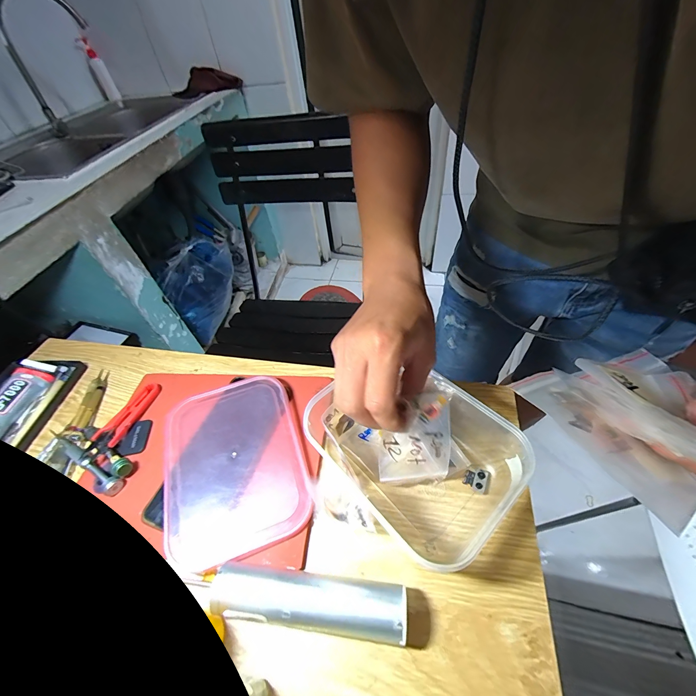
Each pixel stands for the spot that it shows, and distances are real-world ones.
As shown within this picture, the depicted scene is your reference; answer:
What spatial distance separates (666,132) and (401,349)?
7.59 inches

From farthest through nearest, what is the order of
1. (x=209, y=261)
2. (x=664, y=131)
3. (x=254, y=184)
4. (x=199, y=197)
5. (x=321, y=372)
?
(x=199, y=197)
(x=209, y=261)
(x=254, y=184)
(x=321, y=372)
(x=664, y=131)

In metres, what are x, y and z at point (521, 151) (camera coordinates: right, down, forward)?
(0.139, -0.157, 0.248)

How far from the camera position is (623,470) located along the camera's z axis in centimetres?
15.7

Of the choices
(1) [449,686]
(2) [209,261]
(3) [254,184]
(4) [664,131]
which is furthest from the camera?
(2) [209,261]

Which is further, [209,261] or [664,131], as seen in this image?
[209,261]

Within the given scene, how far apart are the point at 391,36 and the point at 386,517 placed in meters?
0.397

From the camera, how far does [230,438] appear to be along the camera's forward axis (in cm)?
32.0

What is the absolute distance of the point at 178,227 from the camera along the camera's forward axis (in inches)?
60.89

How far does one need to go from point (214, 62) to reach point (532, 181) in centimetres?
186.4

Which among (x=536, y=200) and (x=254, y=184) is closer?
(x=536, y=200)

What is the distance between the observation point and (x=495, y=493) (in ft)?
0.932

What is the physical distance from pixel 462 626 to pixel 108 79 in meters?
1.601

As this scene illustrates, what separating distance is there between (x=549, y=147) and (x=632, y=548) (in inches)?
42.33

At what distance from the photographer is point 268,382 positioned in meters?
0.361

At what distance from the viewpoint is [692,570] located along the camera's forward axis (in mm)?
475

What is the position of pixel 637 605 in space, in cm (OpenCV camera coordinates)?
(69.4, 61.7, 74.2)

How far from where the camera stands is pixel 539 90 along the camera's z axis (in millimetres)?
202

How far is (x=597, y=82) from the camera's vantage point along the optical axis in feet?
0.607

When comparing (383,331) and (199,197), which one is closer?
(383,331)

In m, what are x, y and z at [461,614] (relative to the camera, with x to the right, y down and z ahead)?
(0.086, 0.202, 0.235)

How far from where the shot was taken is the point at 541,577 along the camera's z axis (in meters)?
0.245

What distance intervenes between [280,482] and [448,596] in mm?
167
